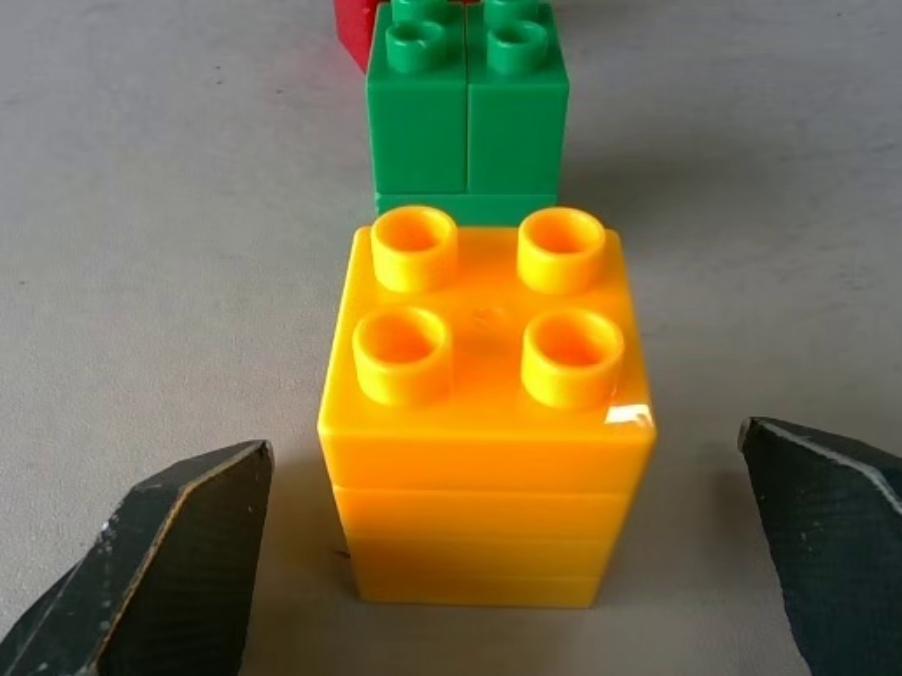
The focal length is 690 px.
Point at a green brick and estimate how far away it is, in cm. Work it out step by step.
Pixel: (415, 70)
Edge pixels: (366, 96), (465, 96)
Size in the image = 465 - 366 = 99 px
Actual size ≈ 1.5 cm
Depth = focal length · actual size / size in the image = 690 · 1.5 / 99 = 10.5 cm
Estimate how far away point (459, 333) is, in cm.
7.8
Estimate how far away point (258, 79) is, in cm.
17.2
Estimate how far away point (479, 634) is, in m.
0.09
